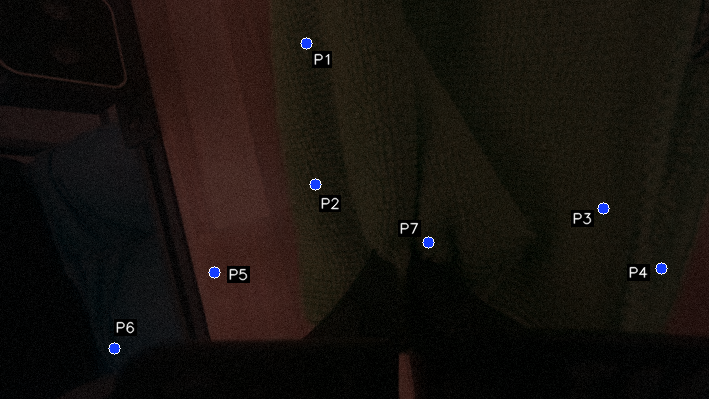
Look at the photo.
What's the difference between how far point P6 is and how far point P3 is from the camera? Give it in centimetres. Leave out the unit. 28.2
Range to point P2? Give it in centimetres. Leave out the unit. 11.3
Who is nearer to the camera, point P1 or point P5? point P1
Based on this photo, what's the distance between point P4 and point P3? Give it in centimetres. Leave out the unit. 2.2
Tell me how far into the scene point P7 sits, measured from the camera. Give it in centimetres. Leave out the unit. 9.9
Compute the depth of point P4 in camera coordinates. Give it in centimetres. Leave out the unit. 9.7
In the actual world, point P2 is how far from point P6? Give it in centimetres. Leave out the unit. 39.9
